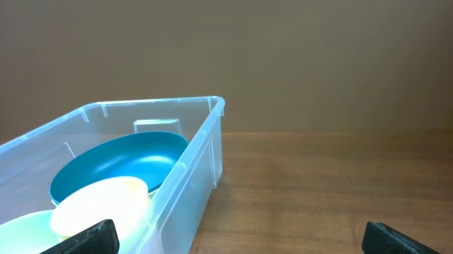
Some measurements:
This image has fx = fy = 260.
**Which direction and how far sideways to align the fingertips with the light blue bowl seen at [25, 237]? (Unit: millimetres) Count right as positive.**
-257

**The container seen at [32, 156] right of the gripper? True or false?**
False

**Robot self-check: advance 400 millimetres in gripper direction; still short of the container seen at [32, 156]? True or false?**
False

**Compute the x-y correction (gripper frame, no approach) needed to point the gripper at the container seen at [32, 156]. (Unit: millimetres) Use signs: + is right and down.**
-303, 101

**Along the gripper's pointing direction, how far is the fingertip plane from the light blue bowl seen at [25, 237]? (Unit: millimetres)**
147

